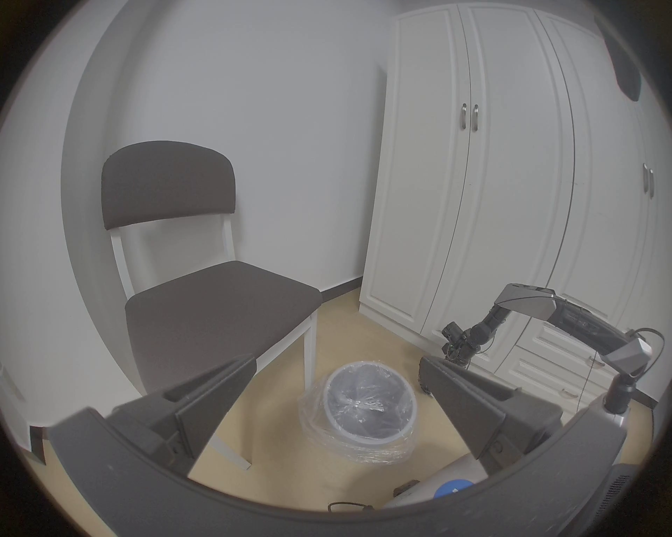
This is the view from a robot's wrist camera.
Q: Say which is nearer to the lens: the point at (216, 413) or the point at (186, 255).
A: The point at (216, 413)
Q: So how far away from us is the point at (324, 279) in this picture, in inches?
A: 44.4 inches
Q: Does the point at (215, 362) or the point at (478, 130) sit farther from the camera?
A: The point at (478, 130)
